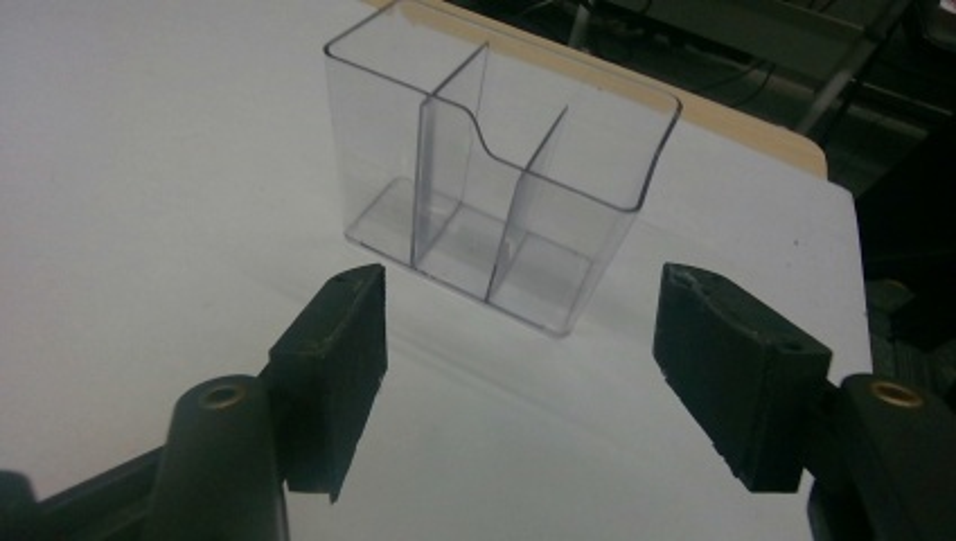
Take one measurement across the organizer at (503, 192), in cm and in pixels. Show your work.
Actual span ≈ 12.4 cm
Edges: (329, 97), (631, 223)
Span in the image = √((631 − 329)² + (223 − 97)²) = 327 px
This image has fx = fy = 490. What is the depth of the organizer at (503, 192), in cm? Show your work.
Distance = focal length × actual span / span in the image = 490 × 12.4 / 327 = 18.6 cm
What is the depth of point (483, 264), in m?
0.225
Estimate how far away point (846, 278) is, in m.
0.290
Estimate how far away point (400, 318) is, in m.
0.229
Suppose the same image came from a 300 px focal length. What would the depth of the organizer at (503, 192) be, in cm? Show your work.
Distance = focal length × actual span / span in the image = 300 × 12.4 / 327 = 11.4 cm
